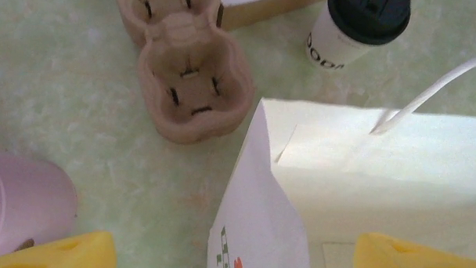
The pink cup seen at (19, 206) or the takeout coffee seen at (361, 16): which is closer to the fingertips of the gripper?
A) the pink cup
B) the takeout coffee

A)

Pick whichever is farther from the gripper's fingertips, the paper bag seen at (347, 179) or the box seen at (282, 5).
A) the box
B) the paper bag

A)

